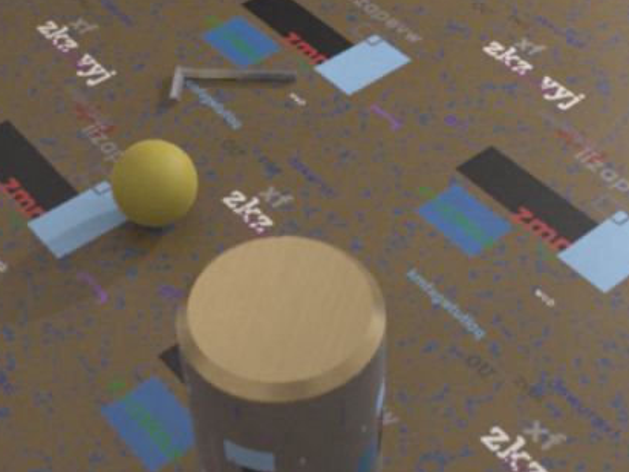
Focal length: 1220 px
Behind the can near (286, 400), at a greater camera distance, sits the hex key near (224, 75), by 27.7 cm.
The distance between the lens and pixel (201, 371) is 37.1 cm.
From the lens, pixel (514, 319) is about 53.2 cm away.
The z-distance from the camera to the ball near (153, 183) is 54.5 cm.
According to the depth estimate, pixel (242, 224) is 57.4 cm from the camera.
